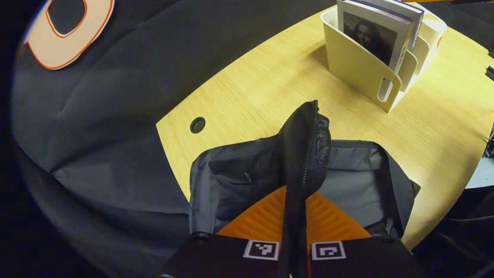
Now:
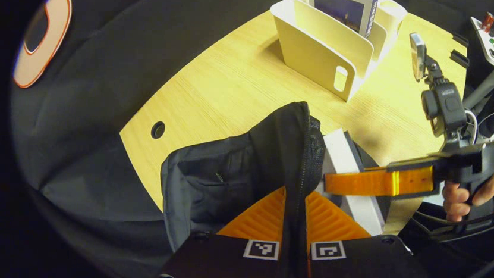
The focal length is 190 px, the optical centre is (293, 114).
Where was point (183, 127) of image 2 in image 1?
[224, 125]
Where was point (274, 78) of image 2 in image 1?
[318, 84]
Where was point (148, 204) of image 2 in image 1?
[177, 196]
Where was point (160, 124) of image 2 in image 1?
[200, 120]
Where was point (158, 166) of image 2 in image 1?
[191, 162]
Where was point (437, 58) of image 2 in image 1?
[473, 74]
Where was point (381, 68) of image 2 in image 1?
[421, 81]
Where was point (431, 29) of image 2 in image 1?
[469, 44]
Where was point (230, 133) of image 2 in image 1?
[272, 134]
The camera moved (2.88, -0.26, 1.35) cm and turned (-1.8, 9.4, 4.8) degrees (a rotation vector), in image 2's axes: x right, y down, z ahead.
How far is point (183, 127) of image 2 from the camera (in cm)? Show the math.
In image 1: (224, 125)
Lens distortion: too large to triangulate
Depth by eye ≈ 45.8 cm
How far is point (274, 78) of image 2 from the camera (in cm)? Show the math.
In image 1: (318, 84)
Lens distortion: too large to triangulate
Depth by eye ≈ 51.6 cm
